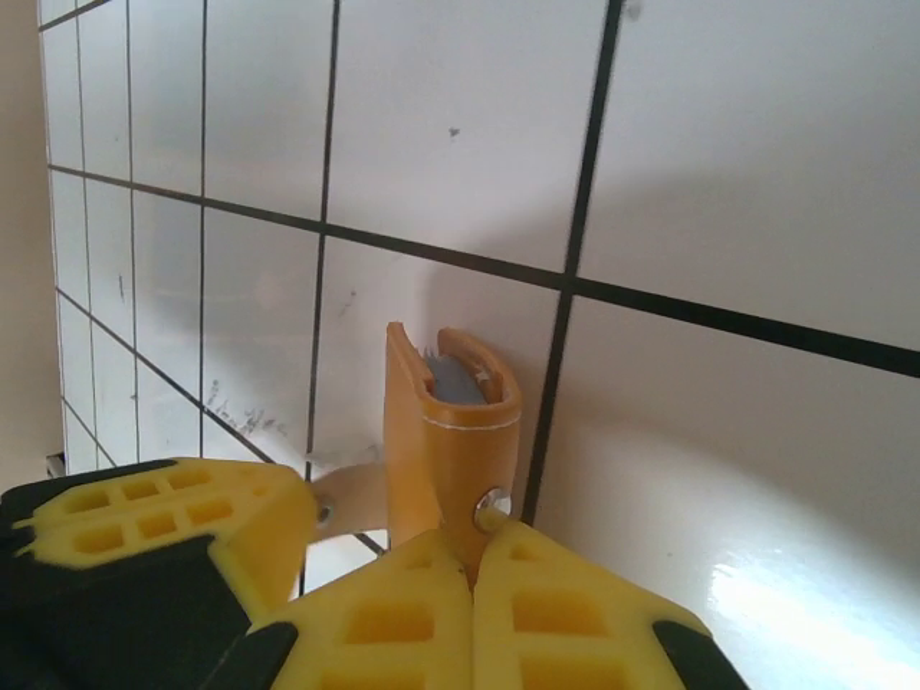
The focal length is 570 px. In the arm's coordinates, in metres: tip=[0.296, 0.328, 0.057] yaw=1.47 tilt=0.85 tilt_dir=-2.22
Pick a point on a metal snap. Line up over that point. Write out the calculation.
Metal snap: at (492, 503)
Spot straight below the gripper: (612, 496)
Error right in the image ~ 0.006 m, ignoring height (the point only appears left of the landing spot because of the viewpoint)
Error up in the image ~ 0.011 m
Image right, in the arm's axes = (cos(yaw), sin(yaw)) = (cos(1.47), sin(1.47)) = (0.101, 0.995)
Image up, in the arm's axes = (-sin(yaw), cos(yaw)) = (-0.995, 0.101)
Move = error right * image right + error up * image up = 0.006 * (0.101, 0.995) + 0.011 * (-0.995, 0.101) = (-0.010, 0.007) m
Goal = tip + move = (0.296, 0.328) + (-0.010, 0.007) = (0.286, 0.335) m
Distance to move = sqrt((-0.010)**2 + 0.007**2) = 0.012 m
Lined up before moving (within 0.02 m)? 0.012 < 0.02, so yes
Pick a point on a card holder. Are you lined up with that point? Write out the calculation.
Card holder: at (439, 433)
Spot straight below the gripper: (612, 496)
Error right in the image ~ 0.000 m
Error up in the image ~ 0.022 m
Image right, in the arm's axes = (cos(yaw), sin(yaw)) = (cos(1.47), sin(1.47)) = (0.101, 0.995)
Image up, in the arm's axes = (-sin(yaw), cos(yaw)) = (-0.995, 0.101)
Move = error right * image right + error up * image up = 0.000 * (0.101, 0.995) + 0.022 * (-0.995, 0.101) = (-0.022, 0.002) m
Goal = tip + move = (0.296, 0.328) + (-0.022, 0.002) = (0.274, 0.330) m
Distance to move = sqrt((-0.022)**2 + 0.002**2) = 0.022 m
Lined up (within 0.02 m)? 0.022 >= 0.02, so no
